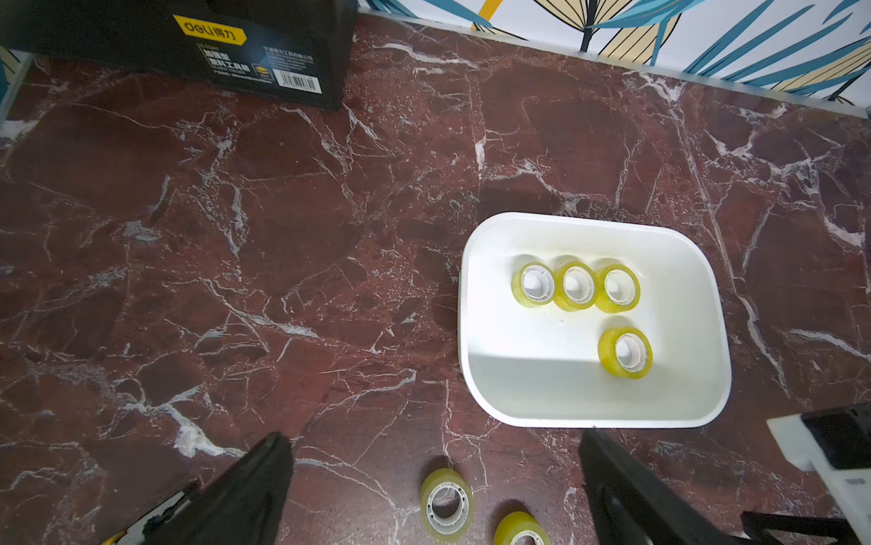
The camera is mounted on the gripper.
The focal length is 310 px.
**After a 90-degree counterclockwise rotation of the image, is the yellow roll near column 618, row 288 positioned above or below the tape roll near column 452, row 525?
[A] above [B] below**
A

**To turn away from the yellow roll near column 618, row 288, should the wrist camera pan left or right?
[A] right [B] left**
B

